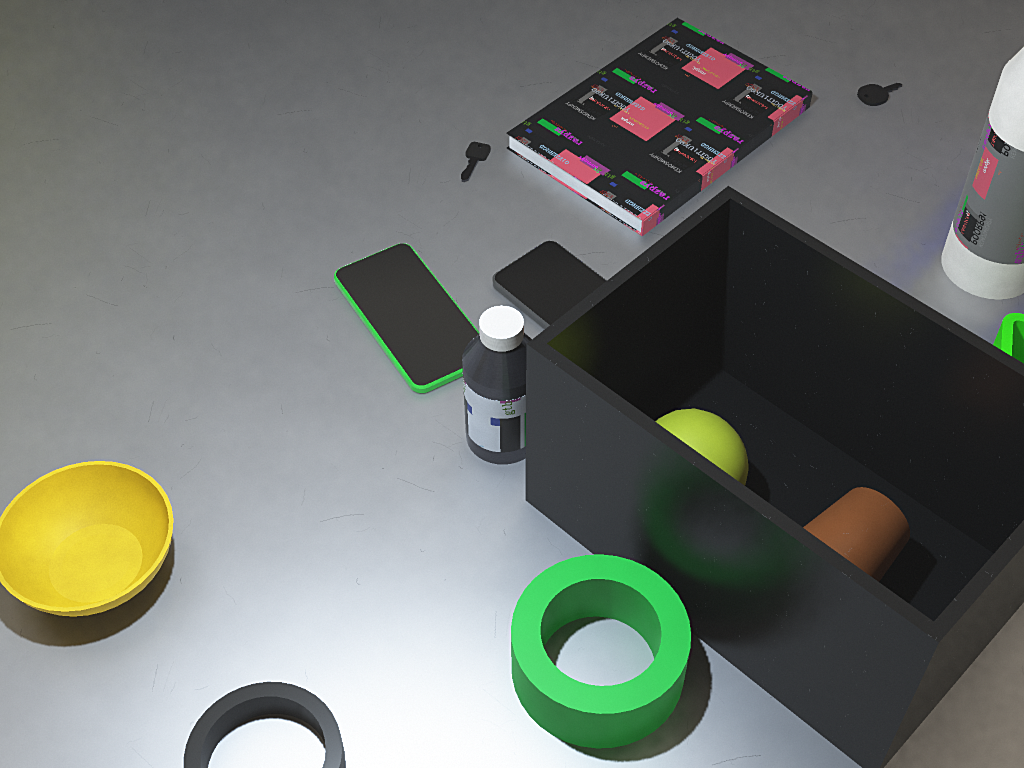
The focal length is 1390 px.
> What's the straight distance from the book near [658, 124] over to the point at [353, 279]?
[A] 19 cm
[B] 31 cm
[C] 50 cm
B
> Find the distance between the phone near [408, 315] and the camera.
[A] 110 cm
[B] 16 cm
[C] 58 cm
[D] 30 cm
A
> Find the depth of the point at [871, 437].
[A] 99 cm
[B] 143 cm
A
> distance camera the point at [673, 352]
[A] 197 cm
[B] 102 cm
B
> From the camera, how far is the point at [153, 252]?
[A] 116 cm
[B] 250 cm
A
